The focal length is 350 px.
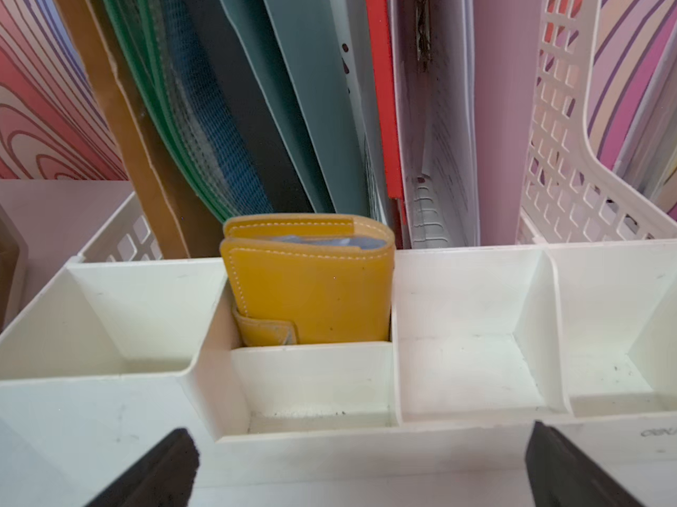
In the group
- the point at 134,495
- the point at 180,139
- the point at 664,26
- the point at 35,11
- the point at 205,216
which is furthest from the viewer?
the point at 35,11

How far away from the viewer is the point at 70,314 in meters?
0.19

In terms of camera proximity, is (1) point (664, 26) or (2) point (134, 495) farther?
(1) point (664, 26)

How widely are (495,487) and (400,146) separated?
0.552ft

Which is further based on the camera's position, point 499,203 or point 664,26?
point 664,26

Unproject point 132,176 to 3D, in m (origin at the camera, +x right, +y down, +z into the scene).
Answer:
(-0.092, -0.033, 0.169)

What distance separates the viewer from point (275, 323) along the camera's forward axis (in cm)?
17.7

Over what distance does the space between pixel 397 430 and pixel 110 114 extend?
178mm

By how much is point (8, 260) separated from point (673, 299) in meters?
0.48

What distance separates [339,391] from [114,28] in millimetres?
177

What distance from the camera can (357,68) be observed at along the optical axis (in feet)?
0.50

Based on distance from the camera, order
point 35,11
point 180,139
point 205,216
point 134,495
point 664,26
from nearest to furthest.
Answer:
point 134,495 < point 180,139 < point 205,216 < point 664,26 < point 35,11

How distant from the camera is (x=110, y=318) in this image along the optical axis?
0.21 metres

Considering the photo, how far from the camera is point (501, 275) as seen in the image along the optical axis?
18.8 cm

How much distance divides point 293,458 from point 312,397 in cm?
2.9

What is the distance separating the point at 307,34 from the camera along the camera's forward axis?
154 millimetres

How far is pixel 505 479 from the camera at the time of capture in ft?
0.60

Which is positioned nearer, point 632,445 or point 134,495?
point 134,495

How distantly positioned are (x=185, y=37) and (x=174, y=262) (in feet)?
0.33

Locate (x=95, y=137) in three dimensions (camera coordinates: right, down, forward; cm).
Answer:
(-30.1, -13.6, 47.0)

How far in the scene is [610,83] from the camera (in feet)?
1.10

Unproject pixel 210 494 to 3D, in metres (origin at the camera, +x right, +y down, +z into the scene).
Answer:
(-0.064, 0.114, 0.190)

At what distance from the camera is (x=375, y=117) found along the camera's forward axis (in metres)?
0.16
